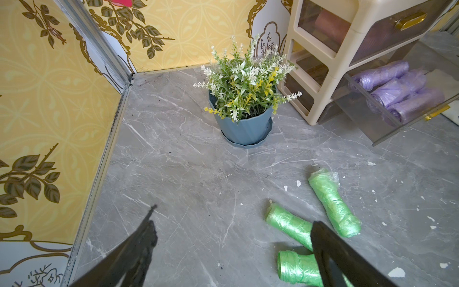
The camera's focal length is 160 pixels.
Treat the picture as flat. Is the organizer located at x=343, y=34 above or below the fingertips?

Above.

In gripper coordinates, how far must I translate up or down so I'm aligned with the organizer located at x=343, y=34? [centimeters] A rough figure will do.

Up by 11 centimeters.

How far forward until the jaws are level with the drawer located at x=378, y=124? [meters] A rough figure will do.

Approx. 0.18 meters.

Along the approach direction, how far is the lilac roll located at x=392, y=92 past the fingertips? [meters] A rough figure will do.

Approx. 0.23 meters.

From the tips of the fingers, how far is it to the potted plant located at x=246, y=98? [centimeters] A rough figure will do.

Approx. 19 centimeters.

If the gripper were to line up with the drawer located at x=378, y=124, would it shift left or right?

Right.

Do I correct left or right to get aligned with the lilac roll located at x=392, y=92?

Right.

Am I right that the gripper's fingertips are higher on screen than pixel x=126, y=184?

No.

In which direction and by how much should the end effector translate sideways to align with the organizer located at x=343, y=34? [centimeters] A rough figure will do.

Right by 18 centimeters.

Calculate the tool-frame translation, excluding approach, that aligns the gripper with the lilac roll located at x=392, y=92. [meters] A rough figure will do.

Right by 0.29 meters / up by 0.03 meters.

